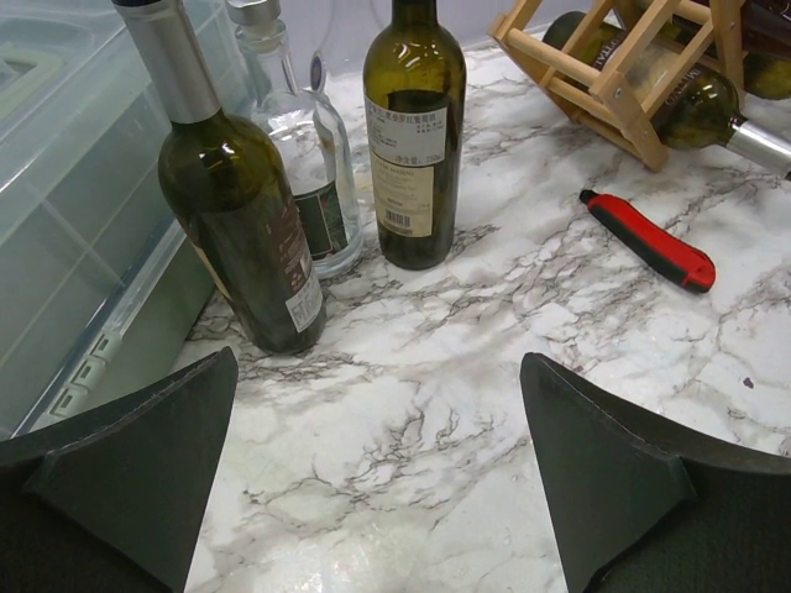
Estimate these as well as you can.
[INFO] the wine rack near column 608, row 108 horizontal side vs hand: Right.
[INFO] the wine bottle near column 224, row 182 left-right relation to gripper: Left.
[INFO] fingers to the wine rack forward along the tool axis: 28.0 centimetres.
